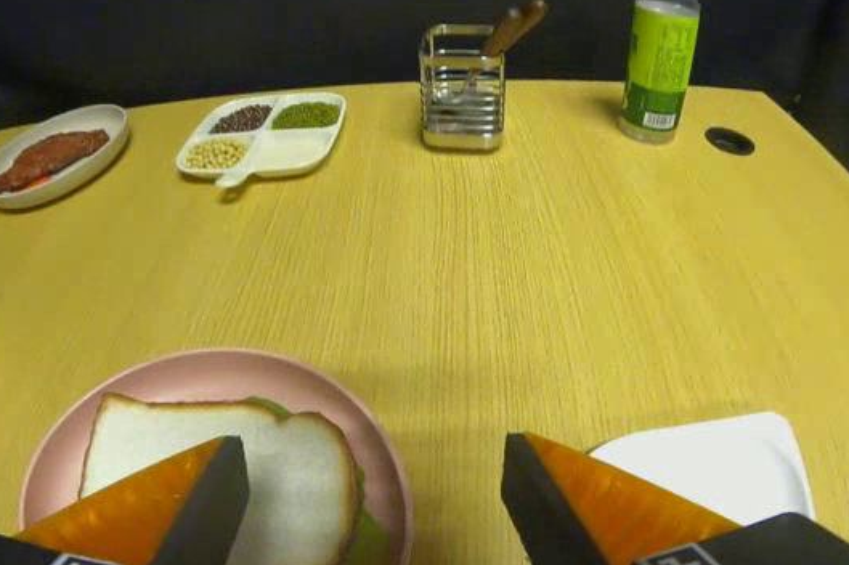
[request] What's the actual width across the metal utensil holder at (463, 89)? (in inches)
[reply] 3.0
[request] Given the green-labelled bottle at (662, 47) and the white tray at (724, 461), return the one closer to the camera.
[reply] white tray
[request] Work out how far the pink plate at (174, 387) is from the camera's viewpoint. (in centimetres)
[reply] 26.6
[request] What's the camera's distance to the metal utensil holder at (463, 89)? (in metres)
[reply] 0.437
